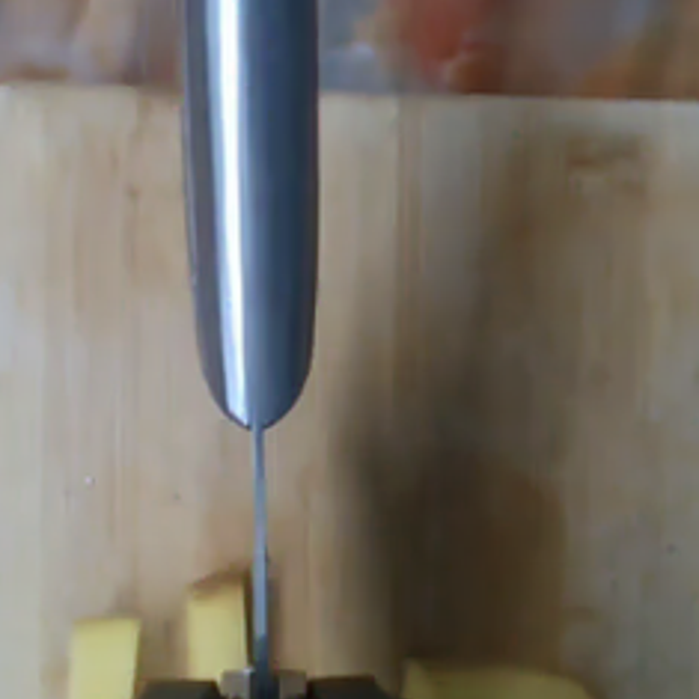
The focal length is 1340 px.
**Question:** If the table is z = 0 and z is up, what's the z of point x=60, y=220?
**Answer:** 0.8 in.

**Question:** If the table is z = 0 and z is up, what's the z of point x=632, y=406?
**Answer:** 0.7 in.

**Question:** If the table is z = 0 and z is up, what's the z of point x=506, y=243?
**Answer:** 0.7 in.

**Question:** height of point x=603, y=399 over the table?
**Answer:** 0.7 in.

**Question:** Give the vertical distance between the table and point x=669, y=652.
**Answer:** 0.7 in.

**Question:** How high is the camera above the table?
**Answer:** 12.5 in.

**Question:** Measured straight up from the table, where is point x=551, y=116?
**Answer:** 0.7 in.

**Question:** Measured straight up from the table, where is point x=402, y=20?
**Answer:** 0.0 in.

